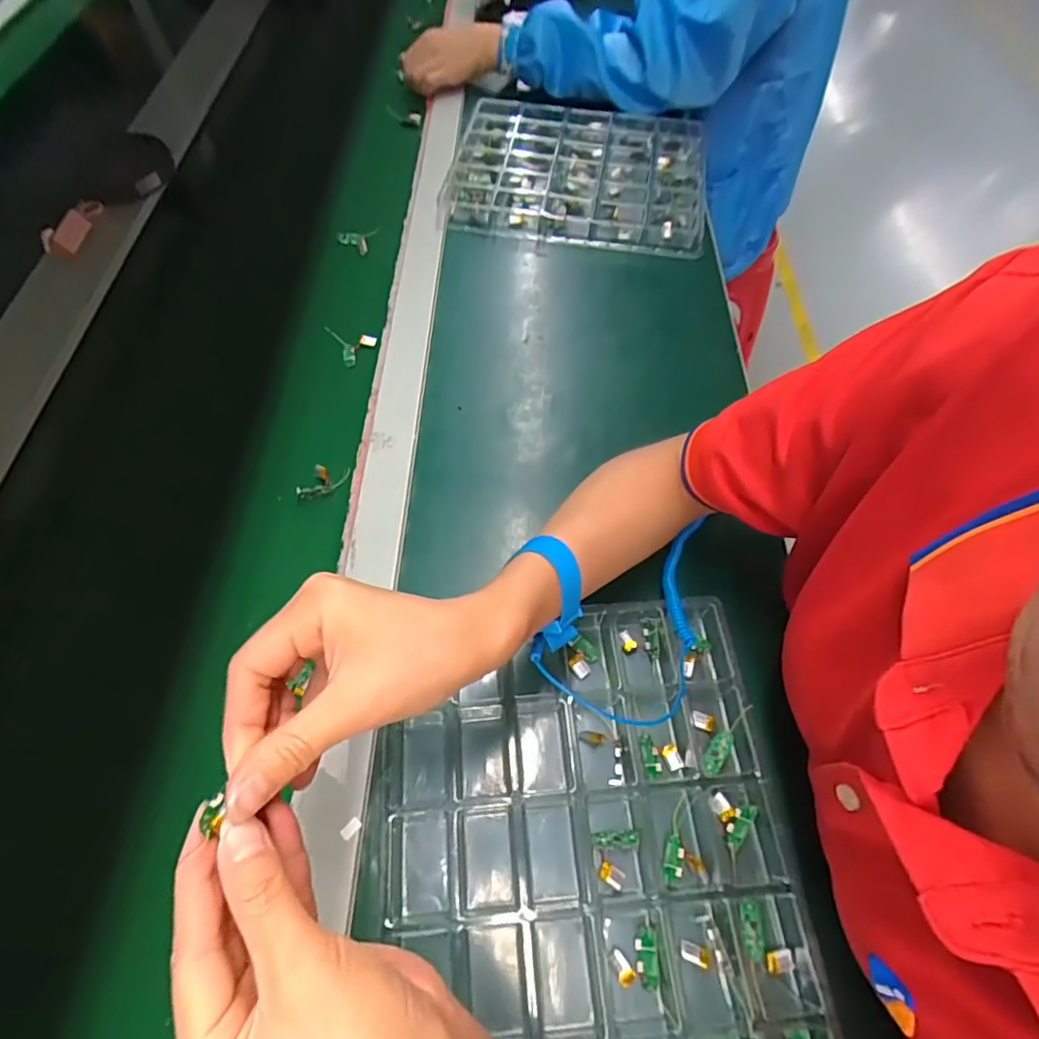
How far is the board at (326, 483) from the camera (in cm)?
49.3
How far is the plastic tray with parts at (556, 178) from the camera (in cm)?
72.1
